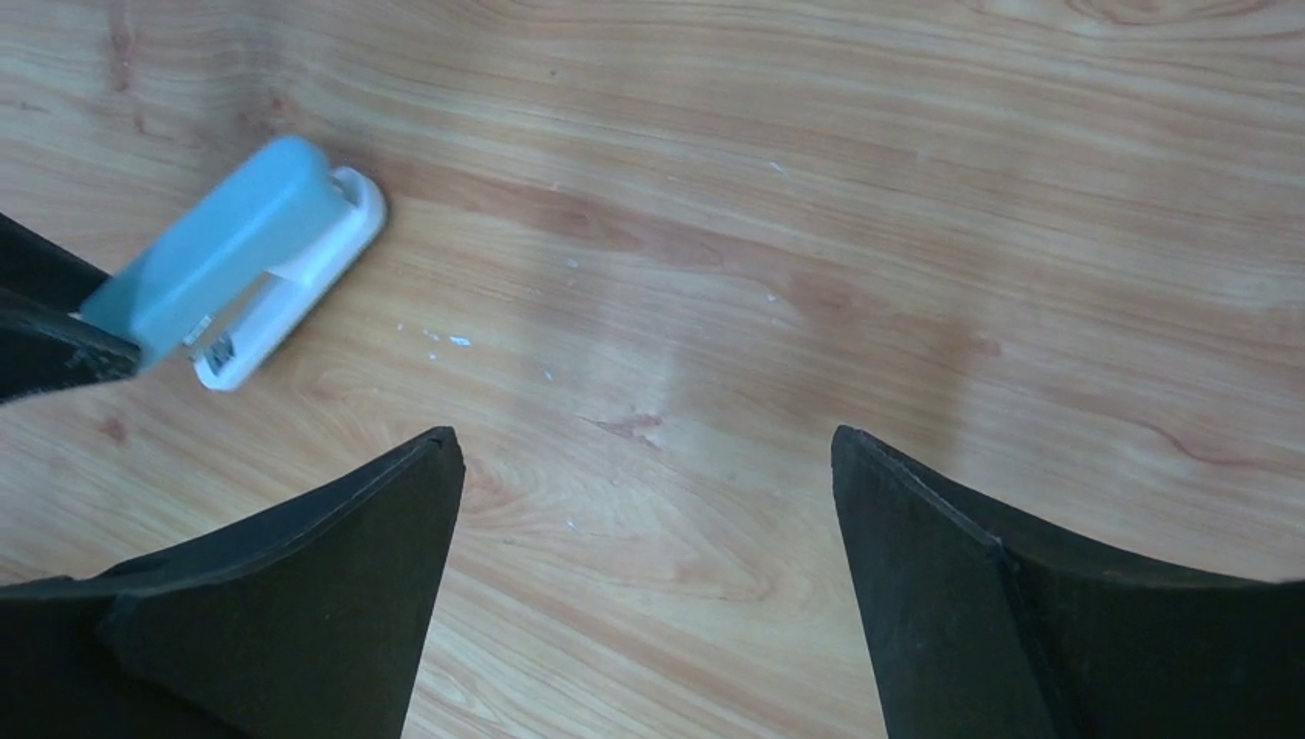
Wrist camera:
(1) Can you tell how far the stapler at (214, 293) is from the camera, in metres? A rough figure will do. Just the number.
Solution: 0.22
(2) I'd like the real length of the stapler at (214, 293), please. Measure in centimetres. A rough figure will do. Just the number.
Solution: 10
